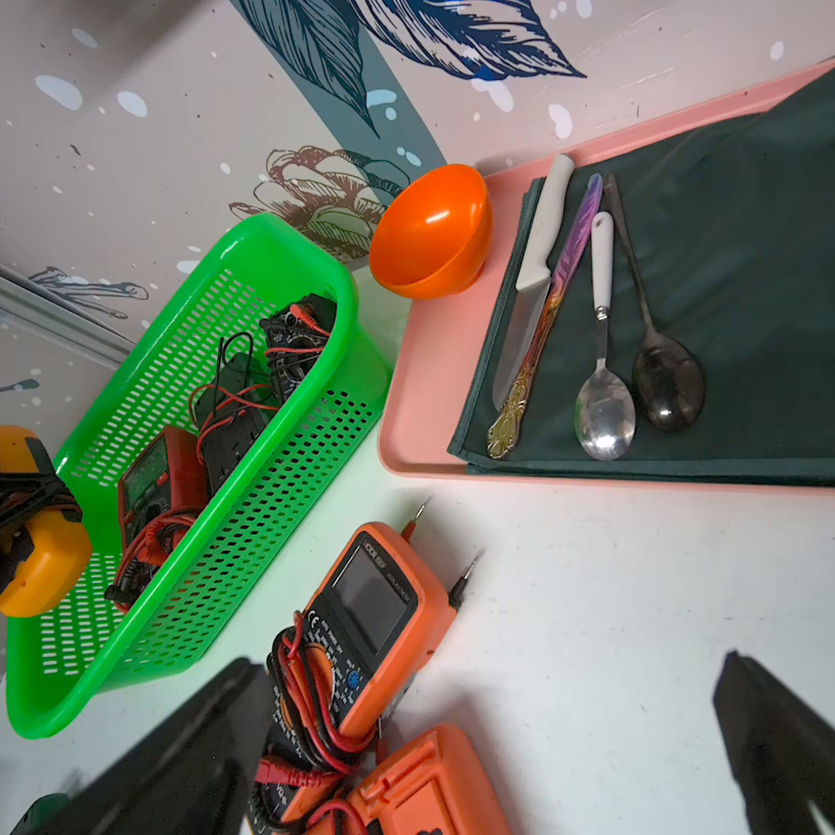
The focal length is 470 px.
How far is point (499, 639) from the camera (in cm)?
28.0
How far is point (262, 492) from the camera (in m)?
0.335
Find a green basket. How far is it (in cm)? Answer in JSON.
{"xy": [237, 546], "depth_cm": 34.9}
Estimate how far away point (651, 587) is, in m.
0.251
